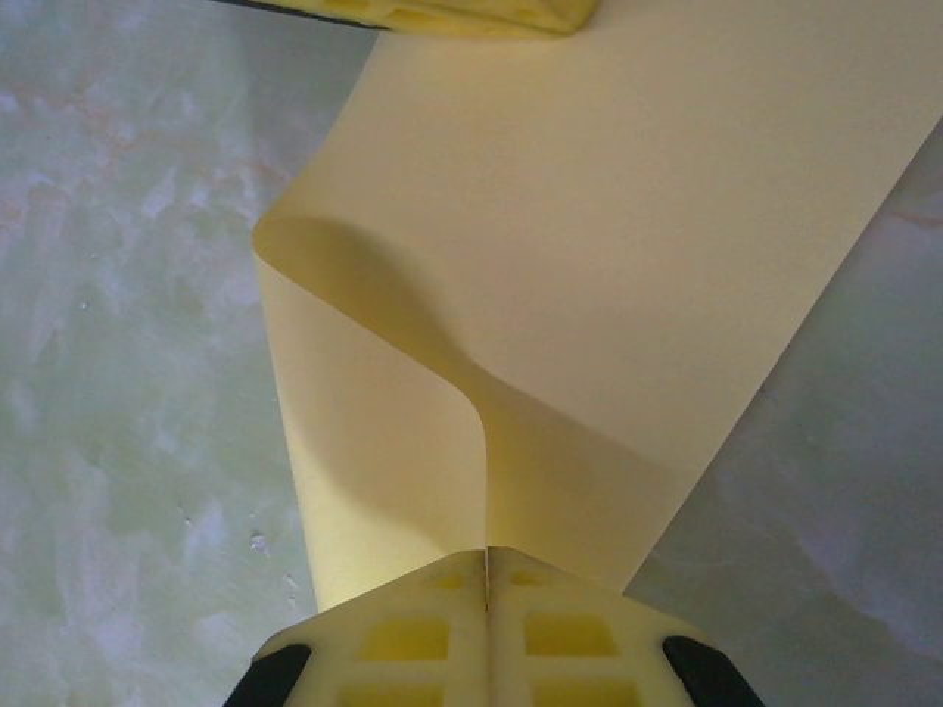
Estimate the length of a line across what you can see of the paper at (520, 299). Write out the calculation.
Physical size: about 10.8 cm
Endpoints: (266, 315), (825, 281)
Apparent size = sqrt((825 - 266)^2 + (315 - 281)^2) = 560 px
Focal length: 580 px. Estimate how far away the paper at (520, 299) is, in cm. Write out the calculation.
Distance from the camera = focal length * physical size / apparent size = 580 * 10.8 / 560 = 11.2 cm
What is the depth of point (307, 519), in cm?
12.2
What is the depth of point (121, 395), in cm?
15.0
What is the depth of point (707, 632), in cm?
9.0
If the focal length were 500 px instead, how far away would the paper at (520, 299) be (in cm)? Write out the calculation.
Distance from the camera = focal length * physical size / apparent size = 500 * 10.8 / 560 = 9.6 cm
